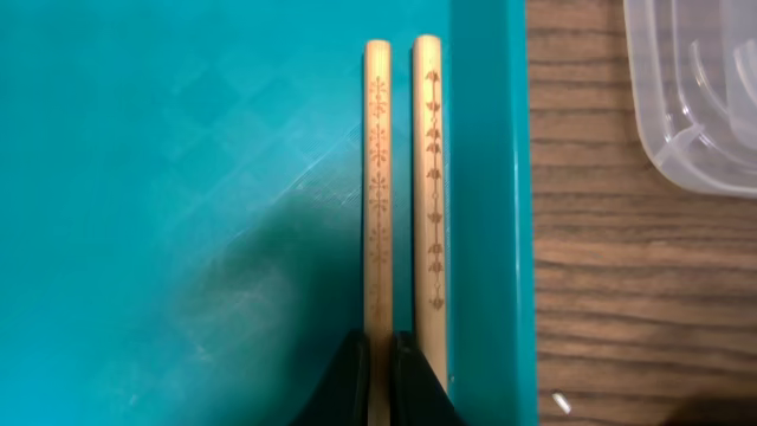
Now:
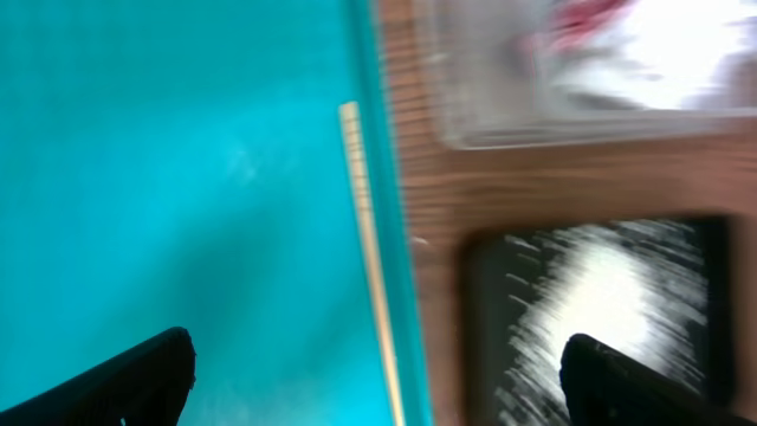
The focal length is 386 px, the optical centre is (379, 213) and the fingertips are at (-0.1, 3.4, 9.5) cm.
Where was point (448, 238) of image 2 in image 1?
[635, 408]
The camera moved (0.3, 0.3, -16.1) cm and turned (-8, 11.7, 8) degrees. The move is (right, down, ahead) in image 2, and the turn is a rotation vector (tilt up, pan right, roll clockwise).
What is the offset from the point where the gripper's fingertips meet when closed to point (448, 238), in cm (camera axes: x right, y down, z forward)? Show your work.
In image 1: (635, 408)
Lens distortion: small
Without the rotation = (635, 408) rotated by (8, -11.7, -8) degrees = (542, 302)
Disparity in x = 542 − 448 = 94 px
Pixels from centre = 542 − 379 = 163 px
Depth = (focal length × move right − pixels from centre × move ahead) / disparity = (386 × 0.3 − 163 × (-16.1)) / 94 = (115.8 − (-2624.3)) / 94 = 2740.1 / 94 = 29.1 cm
Right of the camera = (x − centre x) × depth / focal length = (448 − 379) × 29.1 / 386 = 5.2 cm
Down from the camera = (y − centre y) × depth / focal length = (238 − 213) × 29.1 / 386 = 1.9 cm
Offset = (right, down, depth) − fingertips = (5.2, 1.9, 29.1) − (-0.1, 3.4, 9.5) = (5.3, -1.5, 19.6) cm
Is that point where the fingertips would close? no
